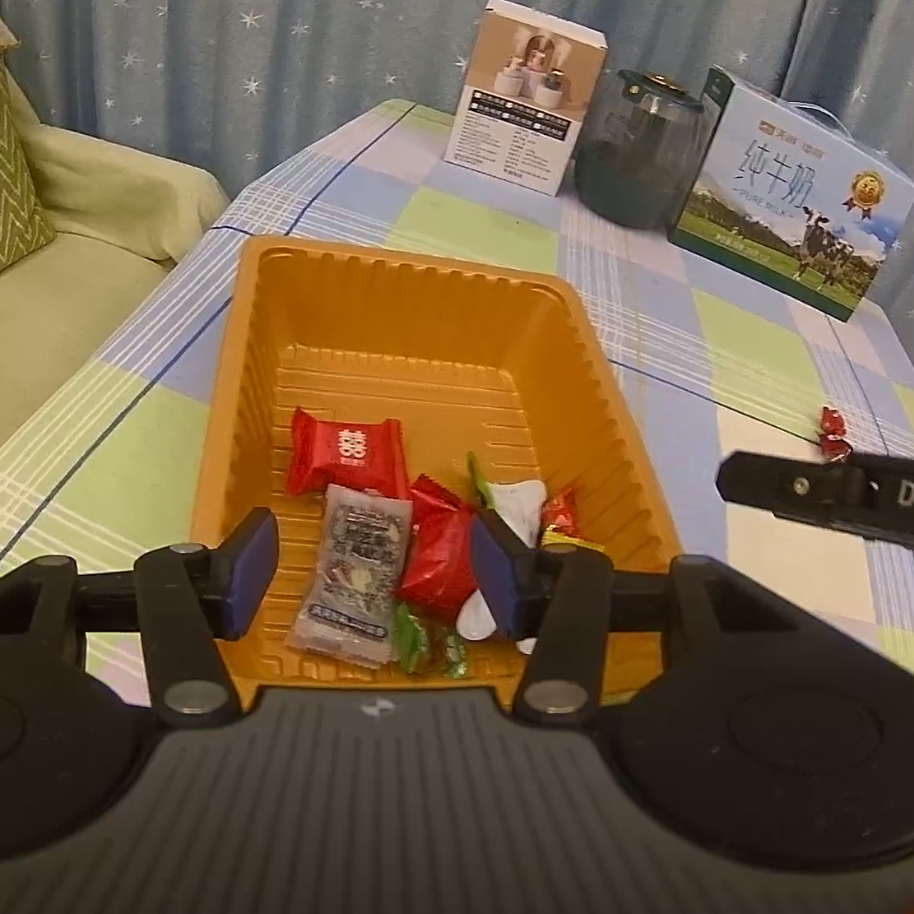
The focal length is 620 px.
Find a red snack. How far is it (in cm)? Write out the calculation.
Pixel: (349, 454)
Edge pixels: (292, 451), (403, 455)
Size in pixels = √((403 − 292)² + (455 − 451)²) = 111 px
Physical size ≈ 5.8 cm
Depth = focal length × physical size / size in pixels = 620 × 5.8 / 111 = 32.4 cm
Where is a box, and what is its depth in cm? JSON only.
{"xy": [531, 76], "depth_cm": 57.6}
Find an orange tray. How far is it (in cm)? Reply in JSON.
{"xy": [490, 361], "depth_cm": 41.3}
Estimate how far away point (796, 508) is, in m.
0.15
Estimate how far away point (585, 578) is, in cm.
9.0
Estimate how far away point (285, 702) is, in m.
0.06
